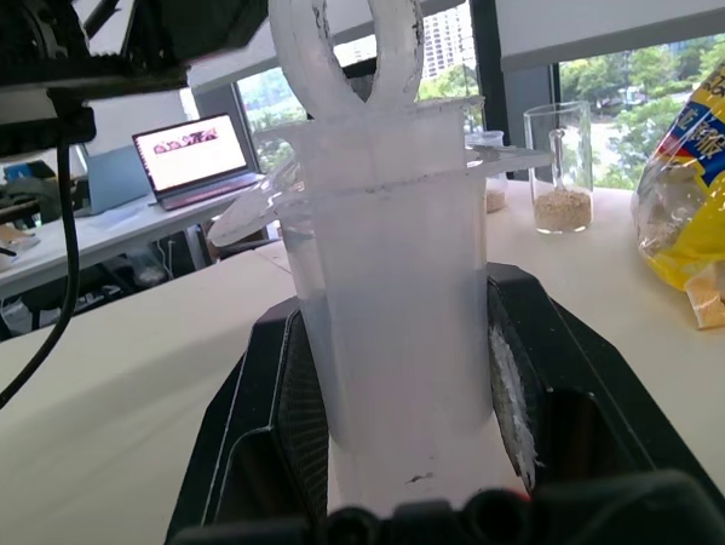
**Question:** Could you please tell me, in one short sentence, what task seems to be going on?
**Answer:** A gripper is holding a translucent plastic object above a table.

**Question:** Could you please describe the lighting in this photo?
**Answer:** Bright daylight from the windows

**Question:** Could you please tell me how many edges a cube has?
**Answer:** 12 edges

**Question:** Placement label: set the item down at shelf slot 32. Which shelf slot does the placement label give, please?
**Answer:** Slot 32

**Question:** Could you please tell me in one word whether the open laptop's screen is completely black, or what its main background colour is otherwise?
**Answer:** White

**Question:** Quick check: how far is the syringe at (392,277) from the point at (659,529)? Answer in millimetres.
**Answer:** 43mm

**Question:** What distance separates the point at (381,24) from the camera? Answer in millimetres.
**Answer:** 67mm

